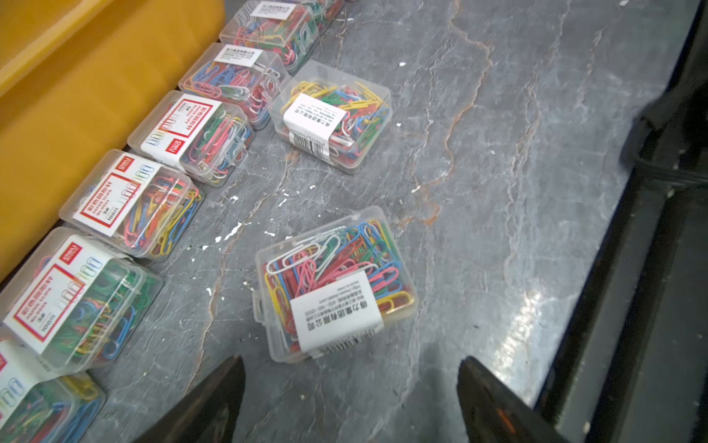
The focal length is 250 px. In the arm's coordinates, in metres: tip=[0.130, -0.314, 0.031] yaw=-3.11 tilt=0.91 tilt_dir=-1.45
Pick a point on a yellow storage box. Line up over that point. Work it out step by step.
Yellow storage box: pixel (94, 59)
Going straight down, the gripper lands at: (358, 360)
Offset right in the image ≈ -0.162 m
Offset up in the image ≈ 0.161 m
Image right, in the arm's axes = (cos(yaw), sin(yaw)) = (cos(-3.11), sin(-3.11)) = (-1.000, -0.032)
Image up, in the arm's axes = (-sin(yaw), cos(yaw)) = (0.032, -1.000)
Move = offset right · image right + offset up · image up = -0.162 · (-1.000, -0.032) + 0.161 · (0.032, -1.000) = (0.167, -0.156) m
New position = tip + move = (0.130, -0.314) + (0.167, -0.156) = (0.297, -0.470) m
Length of the move = √(0.167² + (-0.156)²) = 0.229 m
Lined up before the move (within 0.02 m)? 0.229 ≥ 0.02, so no
